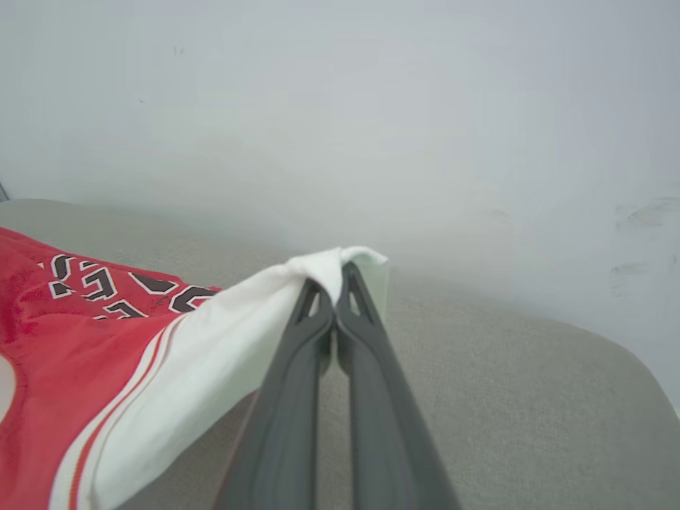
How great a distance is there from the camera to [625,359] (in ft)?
1.322

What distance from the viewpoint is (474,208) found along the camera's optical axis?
1.826 feet

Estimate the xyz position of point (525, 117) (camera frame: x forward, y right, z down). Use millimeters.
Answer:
(463, 249, -184)

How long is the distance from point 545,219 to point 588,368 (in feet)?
0.775

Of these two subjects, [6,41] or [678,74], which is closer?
[678,74]

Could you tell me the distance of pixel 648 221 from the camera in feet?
1.598

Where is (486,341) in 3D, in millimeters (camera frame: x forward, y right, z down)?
(405, 170, 101)

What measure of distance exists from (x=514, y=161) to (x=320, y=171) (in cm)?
30.3

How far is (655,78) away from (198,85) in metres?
0.644

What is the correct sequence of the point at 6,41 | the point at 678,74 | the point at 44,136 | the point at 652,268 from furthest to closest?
1. the point at 44,136
2. the point at 6,41
3. the point at 652,268
4. the point at 678,74

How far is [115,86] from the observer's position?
24.52 inches

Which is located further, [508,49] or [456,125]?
[456,125]

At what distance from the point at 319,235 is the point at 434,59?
0.359m

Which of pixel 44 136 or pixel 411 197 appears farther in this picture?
pixel 44 136

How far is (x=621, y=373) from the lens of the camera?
1.262 ft

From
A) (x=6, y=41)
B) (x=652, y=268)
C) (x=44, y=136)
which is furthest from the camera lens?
(x=44, y=136)

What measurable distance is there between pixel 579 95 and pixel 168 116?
655 mm

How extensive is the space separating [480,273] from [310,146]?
372mm

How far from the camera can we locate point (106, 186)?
792mm

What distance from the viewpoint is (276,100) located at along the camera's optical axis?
21.65 inches

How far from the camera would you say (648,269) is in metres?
0.525

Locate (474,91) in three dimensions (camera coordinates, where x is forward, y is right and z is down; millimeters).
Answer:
(463, 180, -220)

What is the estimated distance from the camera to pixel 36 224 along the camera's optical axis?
54.6 centimetres
